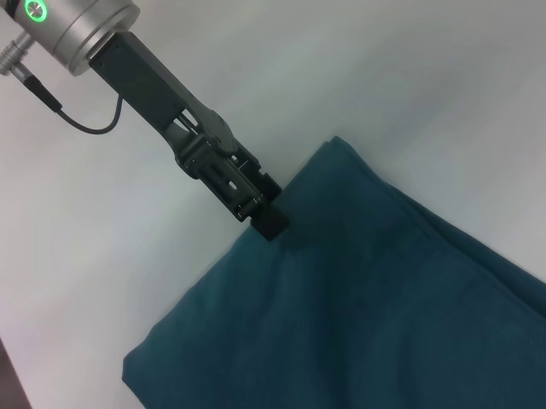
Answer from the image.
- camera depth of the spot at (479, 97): 377mm
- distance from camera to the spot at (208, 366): 325mm
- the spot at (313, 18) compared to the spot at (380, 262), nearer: the spot at (380, 262)
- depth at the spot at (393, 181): 364mm
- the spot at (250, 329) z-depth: 326mm
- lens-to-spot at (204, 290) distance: 355mm
